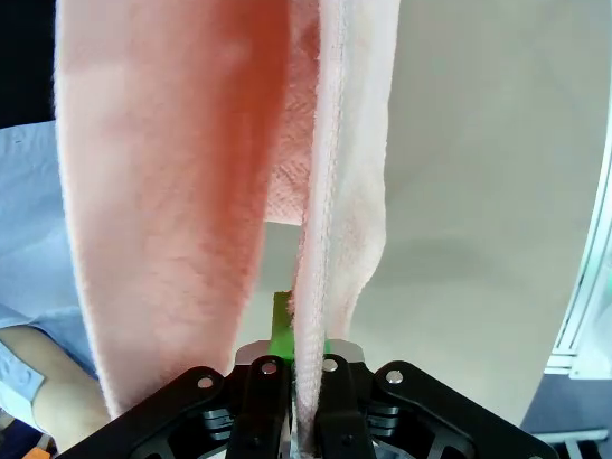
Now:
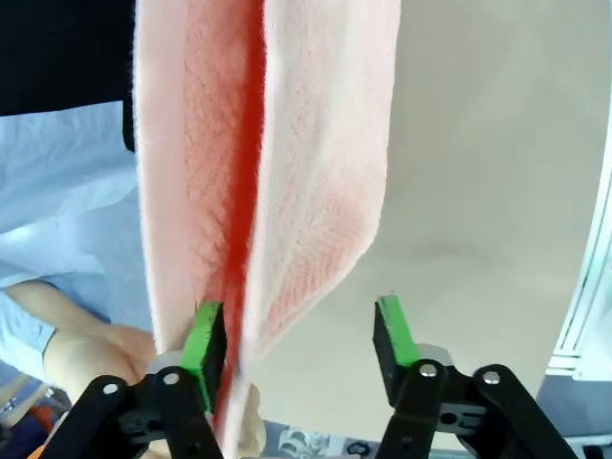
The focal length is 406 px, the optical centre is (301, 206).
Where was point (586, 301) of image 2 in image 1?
[583, 300]
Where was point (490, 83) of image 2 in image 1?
[488, 79]
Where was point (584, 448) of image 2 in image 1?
[578, 443]
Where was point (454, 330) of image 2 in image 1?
[451, 332]
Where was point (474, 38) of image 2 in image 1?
[472, 33]
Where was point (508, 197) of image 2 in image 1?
[506, 196]
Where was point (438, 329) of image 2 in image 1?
[434, 331]
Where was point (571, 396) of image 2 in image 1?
[567, 394]
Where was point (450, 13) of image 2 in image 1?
[446, 8]
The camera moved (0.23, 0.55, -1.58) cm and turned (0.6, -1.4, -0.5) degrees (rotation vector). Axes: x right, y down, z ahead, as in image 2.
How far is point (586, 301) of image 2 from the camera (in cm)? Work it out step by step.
Same point in image 1: (583, 300)
Lens distortion: too large to triangulate
Estimated depth ~ 58.7 cm
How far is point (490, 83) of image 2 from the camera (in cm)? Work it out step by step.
Same point in image 1: (488, 79)
Lens distortion: too large to triangulate
Estimated depth ~ 41.8 cm
